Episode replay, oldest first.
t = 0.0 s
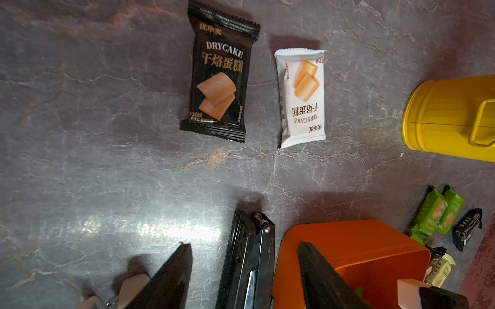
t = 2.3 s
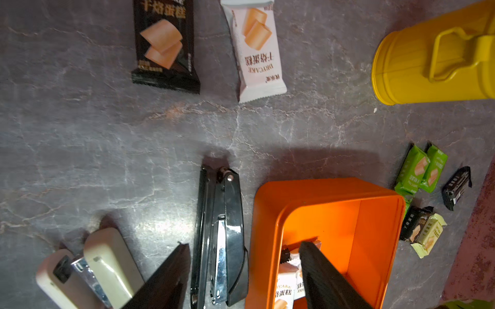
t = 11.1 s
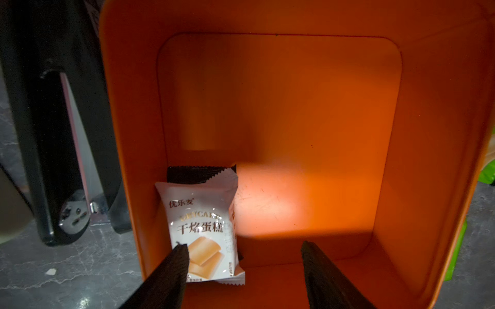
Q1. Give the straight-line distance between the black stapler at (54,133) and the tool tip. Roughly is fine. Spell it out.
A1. five inches

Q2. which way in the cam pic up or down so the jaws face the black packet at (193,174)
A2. up

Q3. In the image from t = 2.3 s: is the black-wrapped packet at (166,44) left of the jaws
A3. yes

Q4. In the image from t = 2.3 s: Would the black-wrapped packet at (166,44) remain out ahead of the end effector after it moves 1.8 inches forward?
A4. yes

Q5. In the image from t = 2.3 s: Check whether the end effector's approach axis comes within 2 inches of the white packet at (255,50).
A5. no

